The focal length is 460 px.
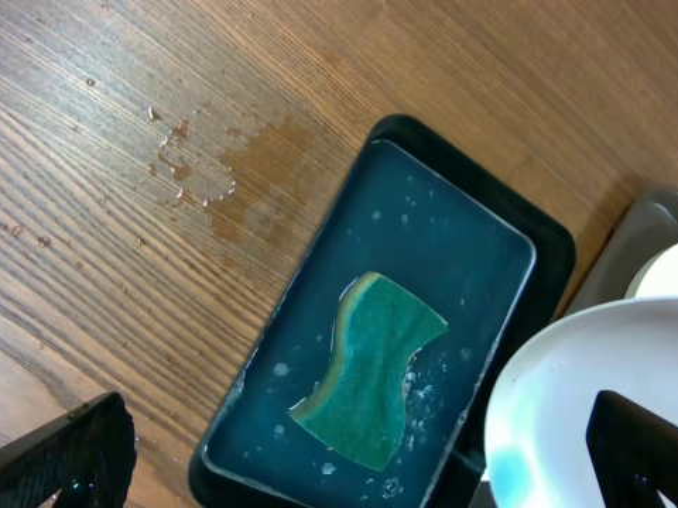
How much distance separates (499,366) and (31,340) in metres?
0.31

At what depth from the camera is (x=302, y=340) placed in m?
0.32

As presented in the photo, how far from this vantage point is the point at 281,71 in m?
0.31

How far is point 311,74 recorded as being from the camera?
320mm

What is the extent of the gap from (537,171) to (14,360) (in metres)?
0.39

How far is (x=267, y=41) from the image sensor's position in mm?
312

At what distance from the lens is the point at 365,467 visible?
0.33 m

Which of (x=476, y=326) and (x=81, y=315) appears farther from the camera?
(x=476, y=326)

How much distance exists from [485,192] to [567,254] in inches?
3.14

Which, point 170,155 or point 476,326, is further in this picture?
point 476,326

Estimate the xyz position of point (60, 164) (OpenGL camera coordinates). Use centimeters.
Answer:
(-16.5, 5.3, -27.7)

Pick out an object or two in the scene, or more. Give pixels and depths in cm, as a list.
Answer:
- blue sponge tray [445,240]: 34.3 cm

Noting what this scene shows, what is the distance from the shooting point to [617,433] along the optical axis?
3.22 inches

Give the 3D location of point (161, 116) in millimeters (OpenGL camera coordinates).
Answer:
(-111, 87, -293)

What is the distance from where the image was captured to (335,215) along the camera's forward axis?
1.052 feet

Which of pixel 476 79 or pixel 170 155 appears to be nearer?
pixel 170 155

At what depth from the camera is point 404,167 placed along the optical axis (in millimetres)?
334

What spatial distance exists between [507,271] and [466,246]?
0.04 meters
